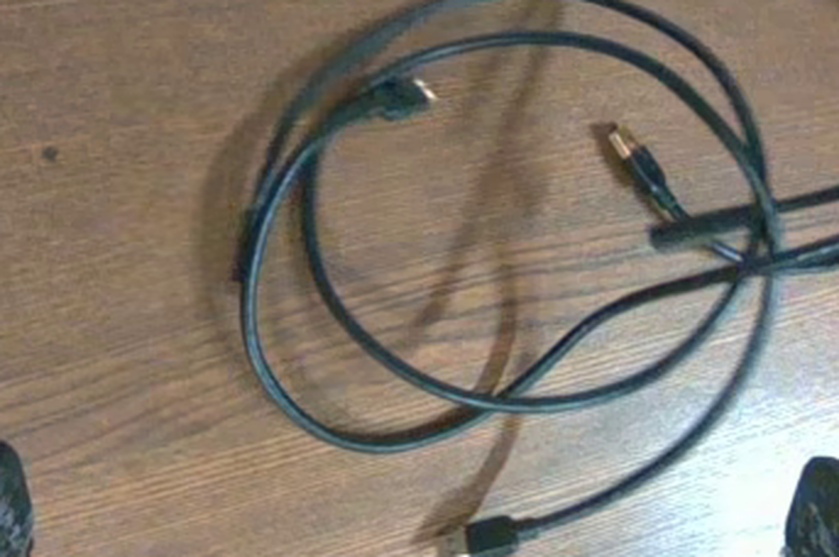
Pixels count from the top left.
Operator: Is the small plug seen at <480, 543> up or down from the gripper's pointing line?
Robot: To aim directly at the small plug seen at <480, 543>, the end effector must shift, in its own frame, down.
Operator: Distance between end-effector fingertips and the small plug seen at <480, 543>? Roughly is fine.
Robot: The small plug seen at <480, 543> is located 24 cm from the end effector's fingertips.
